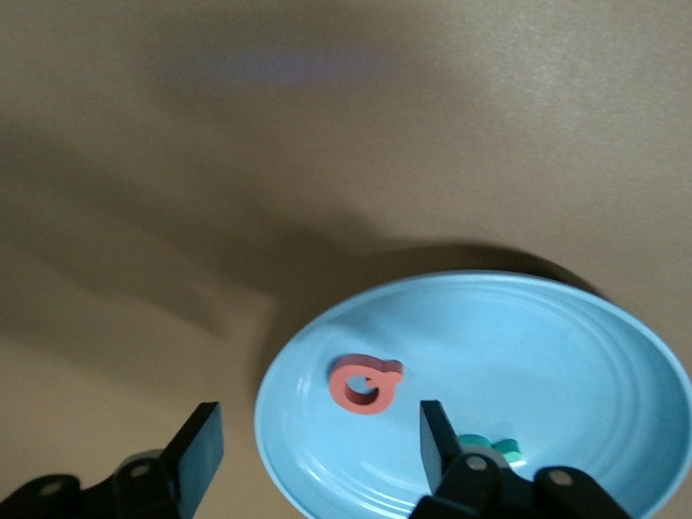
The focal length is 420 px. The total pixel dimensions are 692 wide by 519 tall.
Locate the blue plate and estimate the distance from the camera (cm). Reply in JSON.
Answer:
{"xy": [562, 357], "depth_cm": 18.8}

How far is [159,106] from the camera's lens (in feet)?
0.524

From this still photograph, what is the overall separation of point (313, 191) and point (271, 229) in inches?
1.00

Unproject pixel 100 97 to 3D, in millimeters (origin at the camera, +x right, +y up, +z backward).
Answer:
(-96, 63, -161)

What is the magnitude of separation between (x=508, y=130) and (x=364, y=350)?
0.113 m

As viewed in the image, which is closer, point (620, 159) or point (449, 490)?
point (449, 490)

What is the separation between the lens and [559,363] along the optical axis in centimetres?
19.0

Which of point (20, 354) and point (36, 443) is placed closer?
point (20, 354)

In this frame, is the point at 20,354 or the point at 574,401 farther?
the point at 20,354

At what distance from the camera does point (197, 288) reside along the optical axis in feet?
0.647

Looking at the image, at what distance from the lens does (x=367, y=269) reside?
18.2 centimetres

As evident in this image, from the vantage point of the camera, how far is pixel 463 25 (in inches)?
5.39

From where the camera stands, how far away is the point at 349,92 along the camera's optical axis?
150 mm

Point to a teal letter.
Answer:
[483,441]

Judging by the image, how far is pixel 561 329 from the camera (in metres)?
0.179

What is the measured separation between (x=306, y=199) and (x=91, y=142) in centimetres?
9.1

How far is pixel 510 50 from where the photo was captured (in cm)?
13.9

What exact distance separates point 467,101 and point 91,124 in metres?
0.146

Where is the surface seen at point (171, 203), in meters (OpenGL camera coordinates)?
(-0.076, 0.025, -0.178)
